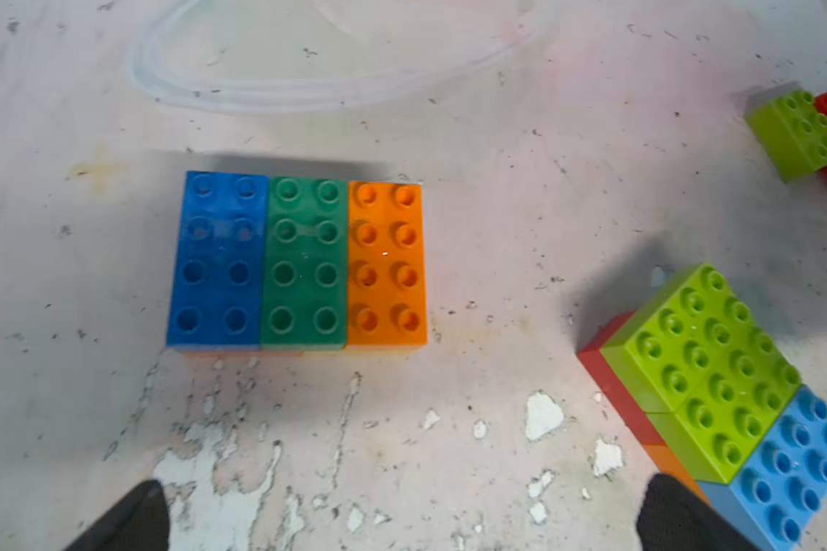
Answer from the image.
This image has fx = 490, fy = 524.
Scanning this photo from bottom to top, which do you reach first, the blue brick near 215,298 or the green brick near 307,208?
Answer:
The blue brick
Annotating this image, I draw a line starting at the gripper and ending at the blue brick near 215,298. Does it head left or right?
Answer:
Left
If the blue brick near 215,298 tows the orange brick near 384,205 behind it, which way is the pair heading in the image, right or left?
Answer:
Left
